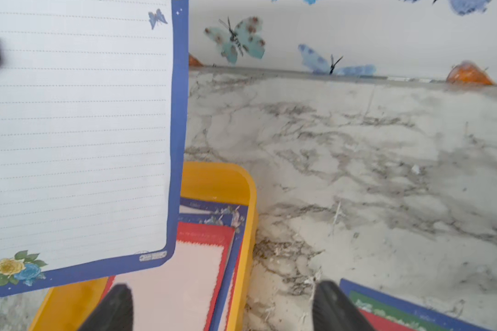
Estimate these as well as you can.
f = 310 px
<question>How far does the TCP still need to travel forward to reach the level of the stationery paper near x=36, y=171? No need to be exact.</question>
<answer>roughly 7 cm</answer>
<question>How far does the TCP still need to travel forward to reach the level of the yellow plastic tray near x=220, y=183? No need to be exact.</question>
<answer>roughly 29 cm</answer>
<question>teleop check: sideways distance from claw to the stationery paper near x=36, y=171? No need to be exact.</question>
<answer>left 10 cm</answer>
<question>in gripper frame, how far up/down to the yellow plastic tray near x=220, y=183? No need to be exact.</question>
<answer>down 17 cm</answer>
